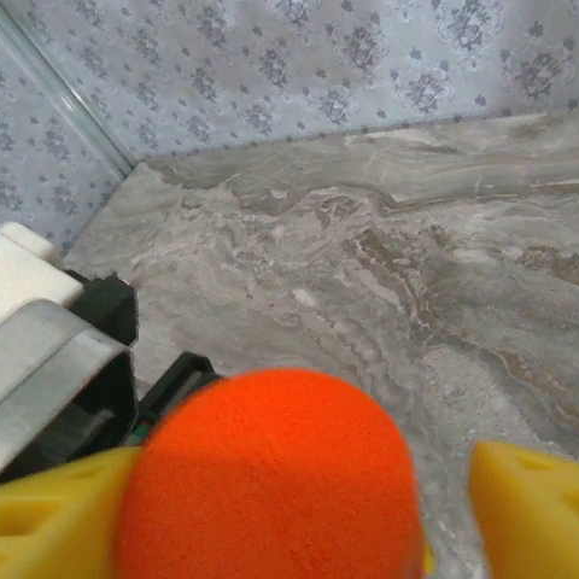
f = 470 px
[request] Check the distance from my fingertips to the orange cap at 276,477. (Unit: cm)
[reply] 2.0 cm
